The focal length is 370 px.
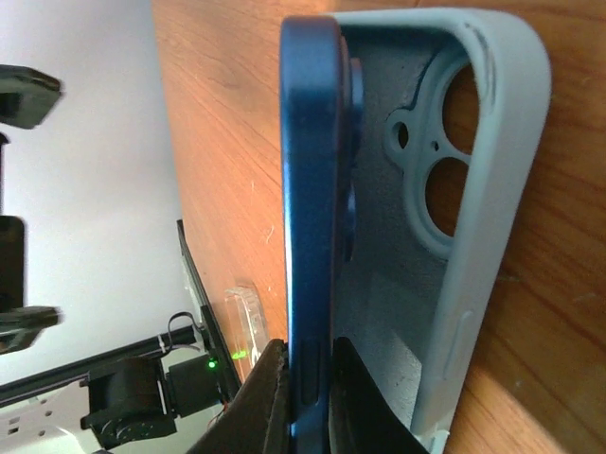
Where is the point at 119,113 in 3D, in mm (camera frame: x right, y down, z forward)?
(-271, -165, 544)

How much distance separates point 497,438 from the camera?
8.4cm

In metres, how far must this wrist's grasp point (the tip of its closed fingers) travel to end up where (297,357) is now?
0.02

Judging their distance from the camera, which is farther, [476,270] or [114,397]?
[114,397]

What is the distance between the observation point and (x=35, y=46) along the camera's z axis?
1.520 ft

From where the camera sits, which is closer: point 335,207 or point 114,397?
point 335,207

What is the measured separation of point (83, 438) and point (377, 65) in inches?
17.92

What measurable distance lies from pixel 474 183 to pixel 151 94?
582mm

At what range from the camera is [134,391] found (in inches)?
15.70

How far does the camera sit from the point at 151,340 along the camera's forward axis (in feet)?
2.58

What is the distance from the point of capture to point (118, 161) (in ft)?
1.90

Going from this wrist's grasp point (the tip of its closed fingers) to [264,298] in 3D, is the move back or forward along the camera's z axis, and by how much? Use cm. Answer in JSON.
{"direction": "forward", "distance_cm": 14.8}

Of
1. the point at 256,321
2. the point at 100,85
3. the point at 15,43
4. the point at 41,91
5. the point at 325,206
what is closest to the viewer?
the point at 325,206

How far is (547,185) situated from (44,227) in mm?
689

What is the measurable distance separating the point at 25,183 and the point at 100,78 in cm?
19.2

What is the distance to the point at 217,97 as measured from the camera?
246mm

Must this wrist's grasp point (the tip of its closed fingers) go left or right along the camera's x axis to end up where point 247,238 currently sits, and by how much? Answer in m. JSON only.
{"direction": "left", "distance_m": 0.039}

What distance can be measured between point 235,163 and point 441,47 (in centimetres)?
18.2

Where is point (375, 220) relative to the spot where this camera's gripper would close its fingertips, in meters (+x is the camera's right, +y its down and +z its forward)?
(0.019, -0.034, 0.008)

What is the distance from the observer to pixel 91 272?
65.8 centimetres

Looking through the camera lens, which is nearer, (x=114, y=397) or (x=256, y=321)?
(x=256, y=321)

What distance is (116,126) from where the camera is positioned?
0.55 m

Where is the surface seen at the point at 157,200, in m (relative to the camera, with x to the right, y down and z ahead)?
(-0.251, -0.044, 0.641)

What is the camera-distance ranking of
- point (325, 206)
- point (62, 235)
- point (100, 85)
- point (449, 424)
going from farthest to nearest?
point (62, 235) → point (100, 85) → point (449, 424) → point (325, 206)

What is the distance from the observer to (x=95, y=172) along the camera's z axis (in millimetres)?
572

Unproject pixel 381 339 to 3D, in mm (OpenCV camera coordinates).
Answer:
(24, 35, 114)
